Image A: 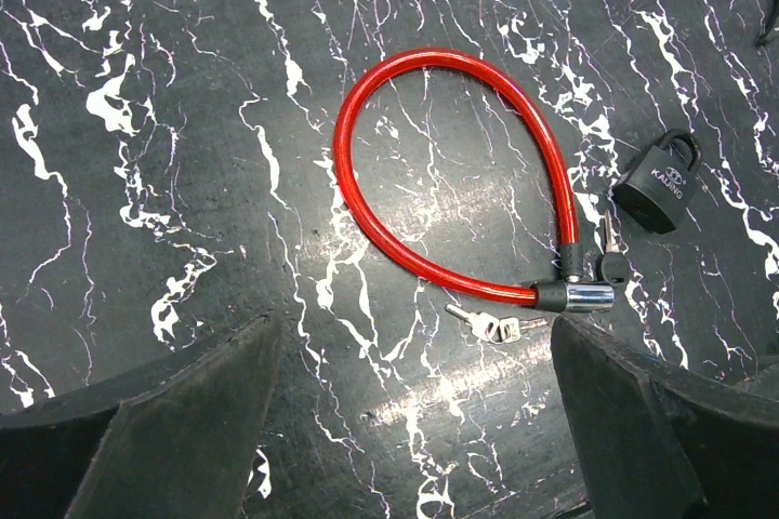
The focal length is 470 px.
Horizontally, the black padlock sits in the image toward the right.
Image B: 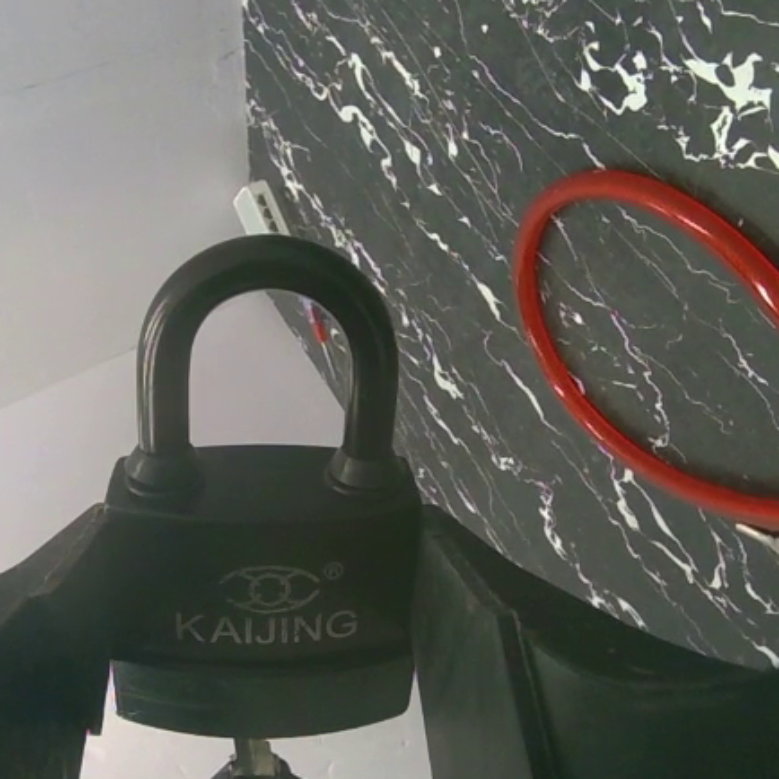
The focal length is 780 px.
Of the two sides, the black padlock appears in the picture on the left.
